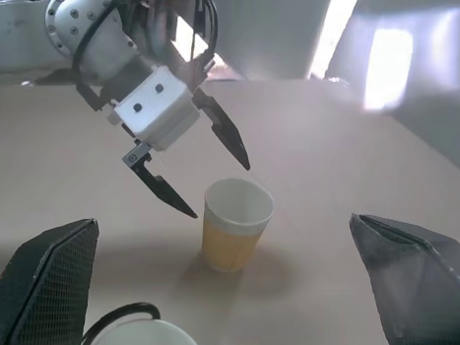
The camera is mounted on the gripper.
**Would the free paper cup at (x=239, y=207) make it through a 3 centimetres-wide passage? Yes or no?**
no

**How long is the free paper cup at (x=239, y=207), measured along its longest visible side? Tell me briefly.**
I make the free paper cup at (x=239, y=207) about 10.2 centimetres.

